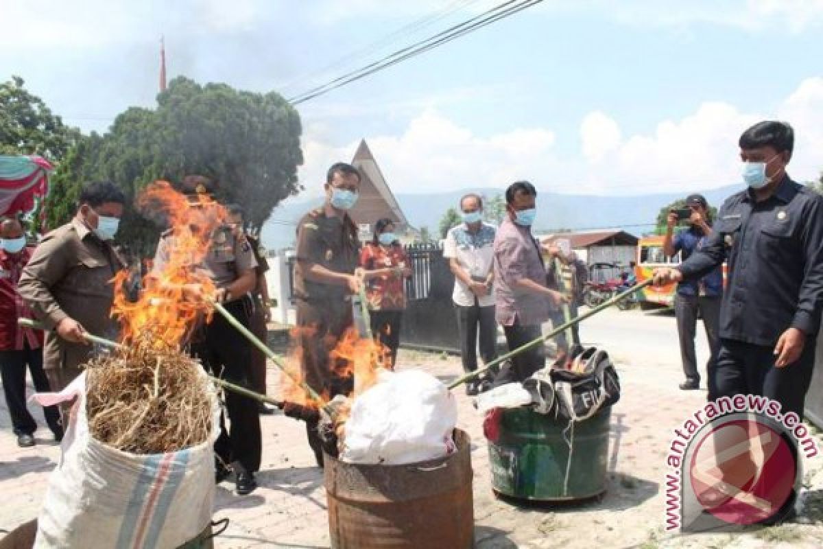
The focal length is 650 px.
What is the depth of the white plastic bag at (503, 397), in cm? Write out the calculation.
Edges: (475, 403), (530, 393)
True size ≈ 33.9 cm
Apparent size = √((530 − 475)² + (403 − 393)²) = 56 px
Distance = focal length × true size / apparent size = 650 × 33.9 / 56 = 393.5 cm
